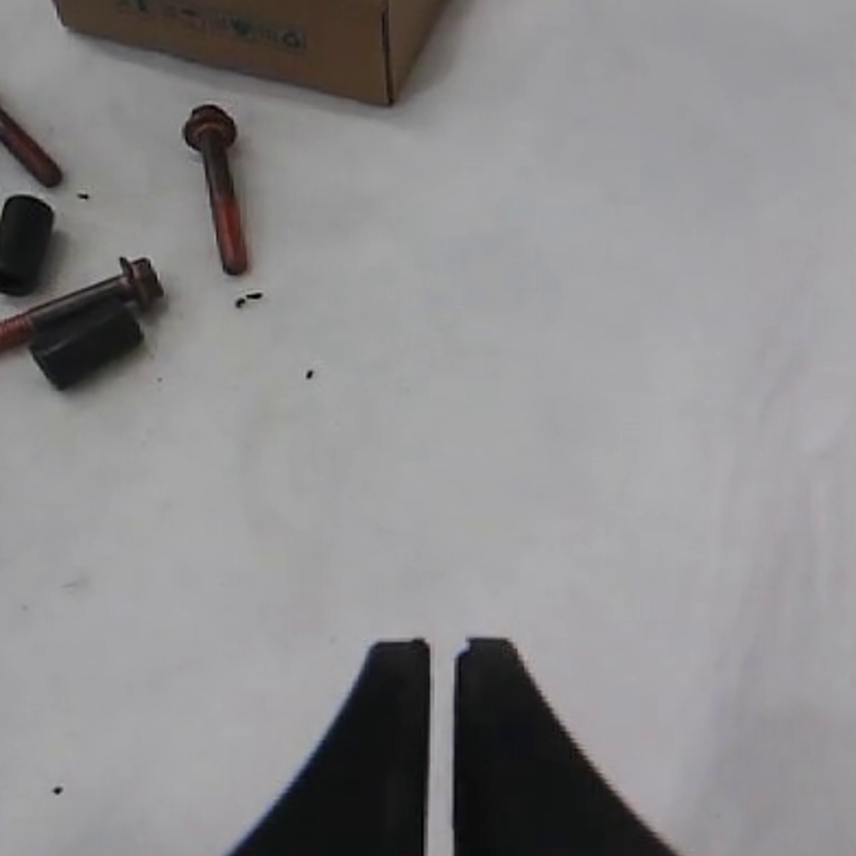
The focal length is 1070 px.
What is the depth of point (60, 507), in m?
0.334
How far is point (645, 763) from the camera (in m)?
0.293
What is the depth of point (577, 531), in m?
0.329
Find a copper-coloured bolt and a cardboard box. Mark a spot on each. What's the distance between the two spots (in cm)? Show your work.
Copper-coloured bolt: at (208, 129), depth ≈ 40.1 cm
Cardboard box: at (346, 31), depth ≈ 40.1 cm
Offset across the image ≈ 6.3 cm
Depth offset = 40.1 − 40.1 = 0.0 cm
Distance = √(offset across the image² + depth offset²) = √(6.3² + 0.0²) = 6.3 cm
